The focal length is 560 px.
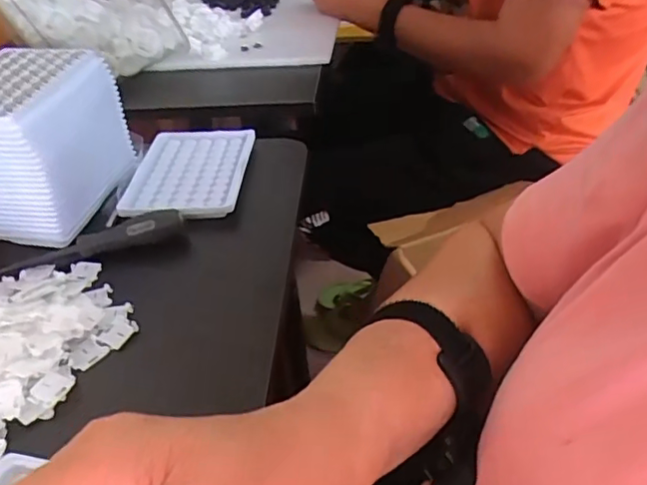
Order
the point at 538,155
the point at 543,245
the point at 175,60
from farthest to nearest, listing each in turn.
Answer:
the point at 538,155 > the point at 175,60 > the point at 543,245

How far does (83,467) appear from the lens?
15.6 centimetres

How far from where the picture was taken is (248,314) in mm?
399

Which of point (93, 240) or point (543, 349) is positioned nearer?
point (543, 349)

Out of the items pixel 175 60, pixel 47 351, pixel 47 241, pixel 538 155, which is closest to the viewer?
pixel 47 351

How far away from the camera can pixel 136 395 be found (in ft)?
1.160

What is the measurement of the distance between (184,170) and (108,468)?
17.12 inches

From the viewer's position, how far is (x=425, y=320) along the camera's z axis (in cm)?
28.6

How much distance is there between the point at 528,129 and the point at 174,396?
2.144 feet

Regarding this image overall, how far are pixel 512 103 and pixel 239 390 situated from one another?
58.8cm

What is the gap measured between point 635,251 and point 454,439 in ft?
0.401

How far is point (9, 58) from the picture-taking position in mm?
448

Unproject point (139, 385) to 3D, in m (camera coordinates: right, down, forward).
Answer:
(-0.117, 0.091, 0.356)

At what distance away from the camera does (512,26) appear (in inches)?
26.13

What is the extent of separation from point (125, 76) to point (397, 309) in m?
0.497

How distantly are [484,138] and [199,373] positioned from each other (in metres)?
0.615

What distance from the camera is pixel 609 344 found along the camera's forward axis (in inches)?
8.17

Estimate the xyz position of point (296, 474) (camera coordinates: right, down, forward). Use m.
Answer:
(-0.009, 0.072, 0.174)

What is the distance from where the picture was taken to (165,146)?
0.547 metres

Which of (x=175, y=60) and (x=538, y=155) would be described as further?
(x=538, y=155)

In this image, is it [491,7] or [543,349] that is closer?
[543,349]

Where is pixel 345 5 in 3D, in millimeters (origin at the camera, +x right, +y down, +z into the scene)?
(36, -383, 904)

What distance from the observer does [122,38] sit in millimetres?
631
